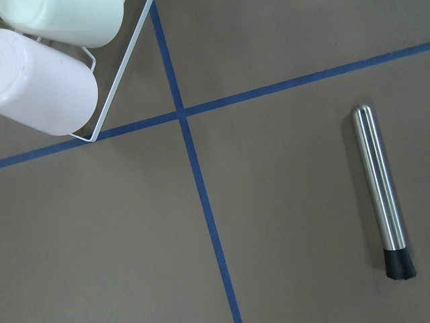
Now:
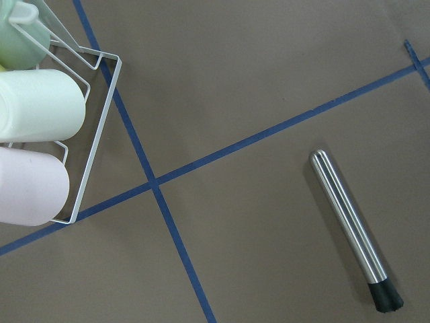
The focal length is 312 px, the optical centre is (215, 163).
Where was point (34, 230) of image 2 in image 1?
[53, 142]
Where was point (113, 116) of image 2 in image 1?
[148, 31]
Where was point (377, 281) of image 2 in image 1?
[394, 249]
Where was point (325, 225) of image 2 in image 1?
[353, 185]
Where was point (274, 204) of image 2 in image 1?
[304, 155]
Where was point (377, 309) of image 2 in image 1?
[388, 275]
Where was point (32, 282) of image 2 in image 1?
[47, 194]
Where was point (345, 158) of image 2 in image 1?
[389, 119]
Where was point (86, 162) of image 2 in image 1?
[113, 78]
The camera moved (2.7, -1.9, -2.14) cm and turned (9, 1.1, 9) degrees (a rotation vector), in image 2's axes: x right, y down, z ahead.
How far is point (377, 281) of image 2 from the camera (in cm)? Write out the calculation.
In image 1: (394, 249)
Lens distortion: small
Without the rotation = (394, 249) rotated by (-9, -1.1, -9) degrees = (410, 272)
Shift in x = 410 - 377 = 33 px
Pixels from centre = 410 - 215 = 195 px
Depth = (focal length · move right - pixels from centre · move ahead) / shift = (312 · 2.7 - 195 · (-2.14)) / 33 = (842.4 - (-417.3)) / 33 = 1259.7 / 33 = 38.2 cm
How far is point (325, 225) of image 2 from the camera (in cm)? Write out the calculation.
In image 1: (353, 185)
Lens distortion: small
Without the rotation = (353, 185) rotated by (-9, -1.1, -9) degrees = (354, 213)
Shift in x = 354 - 325 = 29 px
Pixels from centre = 354 - 215 = 139 px
Depth = (focal length · move right - pixels from centre · move ahead) / shift = (312 · 2.7 - 139 · (-2.14)) / 29 = (842.4 - (-297.46)) / 29 = 1139.86 / 29 = 39.3 cm
